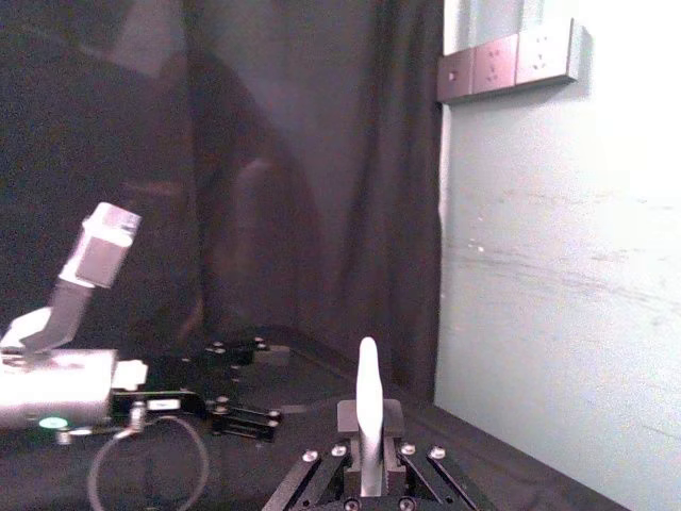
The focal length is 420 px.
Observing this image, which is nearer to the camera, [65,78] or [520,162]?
[65,78]

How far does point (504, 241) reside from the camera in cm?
80.3

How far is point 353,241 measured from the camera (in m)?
0.892

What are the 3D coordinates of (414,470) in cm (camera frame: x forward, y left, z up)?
(12.5, -2.2, -6.4)

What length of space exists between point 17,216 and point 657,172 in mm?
969

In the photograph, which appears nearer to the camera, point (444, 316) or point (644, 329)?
point (644, 329)

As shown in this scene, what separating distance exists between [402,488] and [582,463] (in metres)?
0.757

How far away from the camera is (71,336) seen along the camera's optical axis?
29.7 cm

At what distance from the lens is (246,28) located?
75.2 cm

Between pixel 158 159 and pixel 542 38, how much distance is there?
2.221 ft

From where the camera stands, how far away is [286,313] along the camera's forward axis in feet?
2.951

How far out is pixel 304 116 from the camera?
825 mm

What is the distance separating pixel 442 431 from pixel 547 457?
0.393 metres

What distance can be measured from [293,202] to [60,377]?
1.932 ft

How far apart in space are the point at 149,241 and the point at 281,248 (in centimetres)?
25.0

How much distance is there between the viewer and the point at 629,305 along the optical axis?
0.640 metres

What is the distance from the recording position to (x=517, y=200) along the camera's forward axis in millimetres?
778

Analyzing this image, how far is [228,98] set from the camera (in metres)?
0.764

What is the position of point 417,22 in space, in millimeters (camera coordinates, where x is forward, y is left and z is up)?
(846, -158, 476)

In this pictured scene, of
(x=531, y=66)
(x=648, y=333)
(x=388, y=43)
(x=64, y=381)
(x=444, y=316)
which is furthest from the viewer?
(x=444, y=316)

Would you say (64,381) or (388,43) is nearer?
(64,381)

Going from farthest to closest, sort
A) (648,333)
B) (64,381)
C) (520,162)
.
(520,162)
(648,333)
(64,381)

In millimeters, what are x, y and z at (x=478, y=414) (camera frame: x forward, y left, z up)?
(873, -290, -331)
